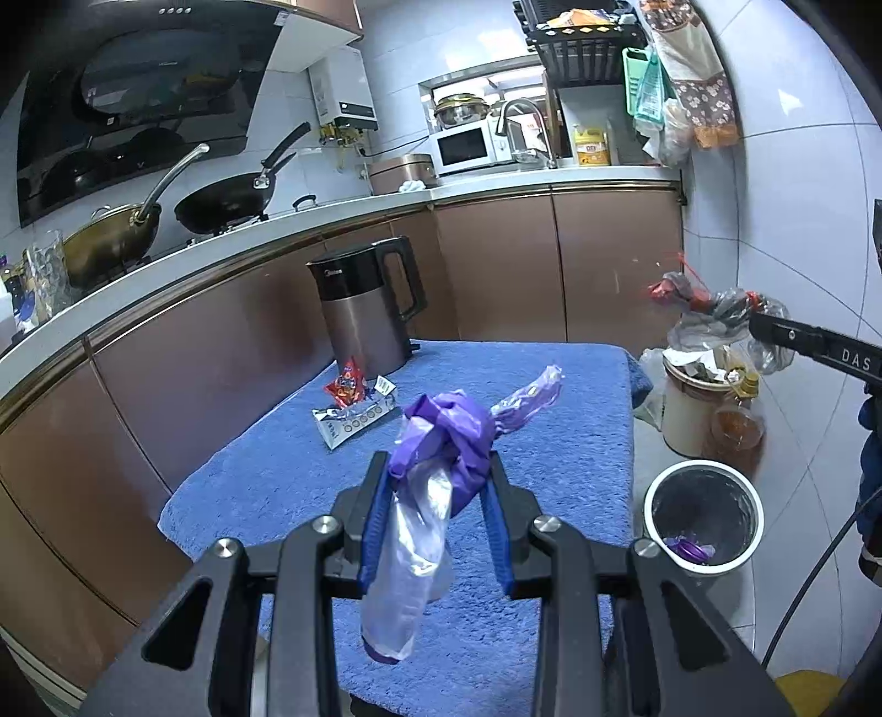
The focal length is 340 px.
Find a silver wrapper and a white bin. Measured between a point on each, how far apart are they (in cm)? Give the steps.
Silver wrapper: at (353, 419), depth ≈ 46.8 cm
White bin: at (704, 516), depth ≈ 47.6 cm
Offset across the image ≈ 70.1 cm
Depth offset = 47.6 − 46.8 = 0.8 cm
Distance = √(offset across the image² + depth offset²) = √(70.1² + 0.8²) = 70.1 cm
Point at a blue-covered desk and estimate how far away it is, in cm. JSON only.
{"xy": [552, 442], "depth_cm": 37.7}
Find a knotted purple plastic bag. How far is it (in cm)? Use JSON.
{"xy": [441, 442], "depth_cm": 11.0}
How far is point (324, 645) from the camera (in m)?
0.040
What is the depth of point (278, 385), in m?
0.626
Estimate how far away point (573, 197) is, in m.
0.949
